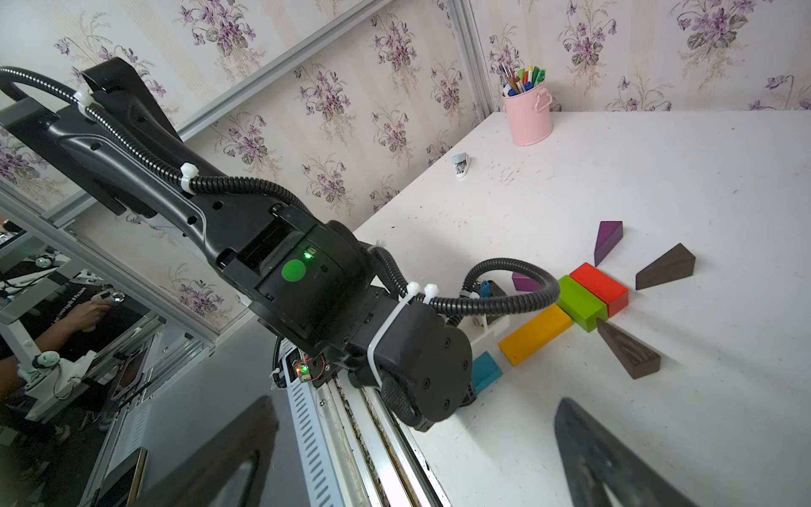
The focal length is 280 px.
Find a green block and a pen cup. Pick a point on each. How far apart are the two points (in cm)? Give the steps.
Green block: pixel (578, 301), depth ≈ 34.6 cm
Pen cup: pixel (528, 106), depth ≈ 63.1 cm
Gap across the image ≈ 36.2 cm
Depth gap = 63.1 - 34.6 = 28.5 cm
Straight-line distance = √(gap across the image² + depth gap²) = √(36.2² + 28.5²) = 46.1 cm
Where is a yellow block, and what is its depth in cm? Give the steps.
Location: (536, 333)
Edges: (506, 355), (564, 312)
Size in the image = √((564 - 506)² + (355 - 312)²) = 72 px
Actual size ≈ 9.0 cm
Depth = focal length × actual size / size in the image = 280 × 9.0 / 72 = 35.0 cm
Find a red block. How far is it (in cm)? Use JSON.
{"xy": [609, 291], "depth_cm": 33.8}
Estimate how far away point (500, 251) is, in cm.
49.6
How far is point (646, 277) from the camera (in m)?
0.341
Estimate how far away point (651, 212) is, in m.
0.416
